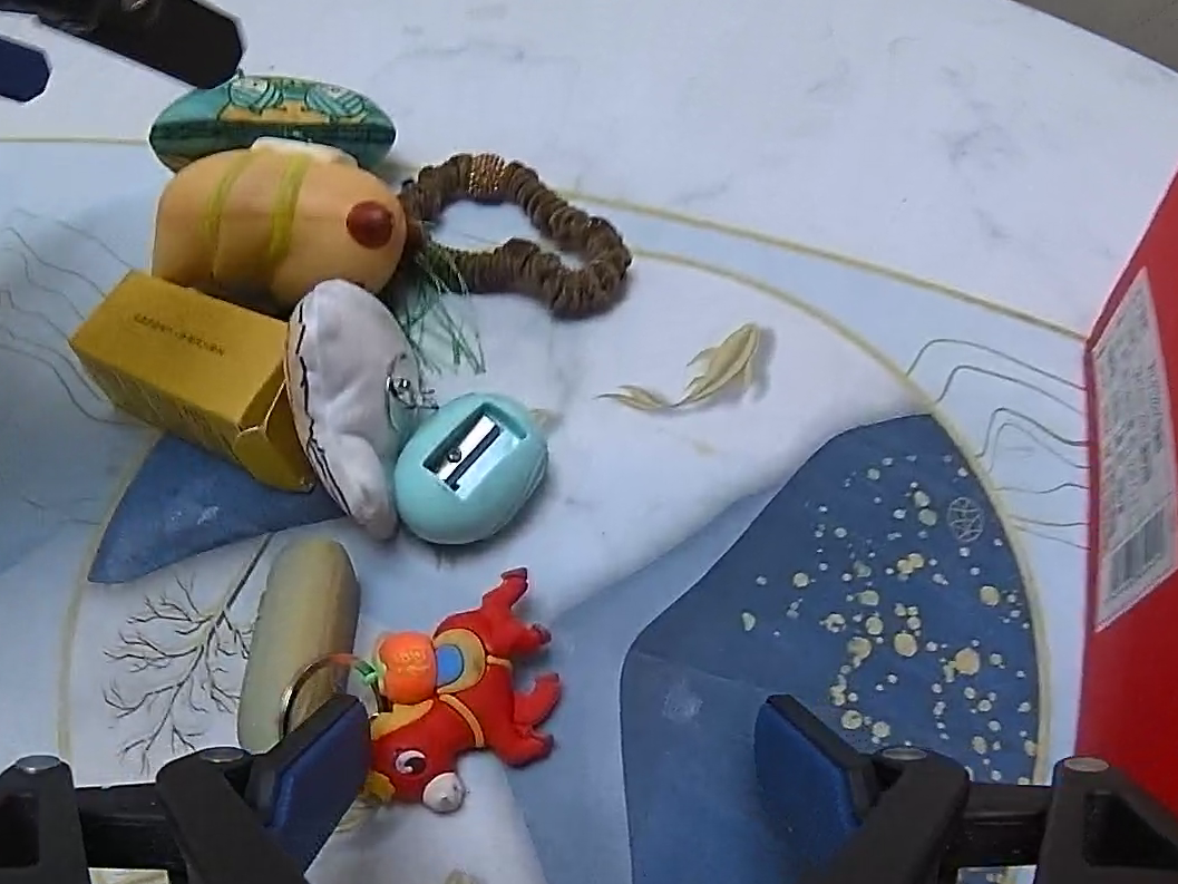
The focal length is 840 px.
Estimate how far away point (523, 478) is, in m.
0.195
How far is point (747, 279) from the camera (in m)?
0.246
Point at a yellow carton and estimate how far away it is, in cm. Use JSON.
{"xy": [183, 360], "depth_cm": 19.3}
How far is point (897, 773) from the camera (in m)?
0.092
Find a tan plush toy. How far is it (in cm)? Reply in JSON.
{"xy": [272, 215], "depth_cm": 20.3}
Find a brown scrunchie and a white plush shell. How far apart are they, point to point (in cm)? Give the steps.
Brown scrunchie: at (539, 243), depth: about 25.3 cm
White plush shell: at (344, 405), depth: about 18.0 cm
Offset in the image plane: about 7.3 cm
Depth offset = 25.3 - 18.0 = 7.3 cm
Distance = sqrt(offset in the image plane^2 + depth offset^2) = sqrt(7.3^2 + 7.3^2) = 10.3 cm
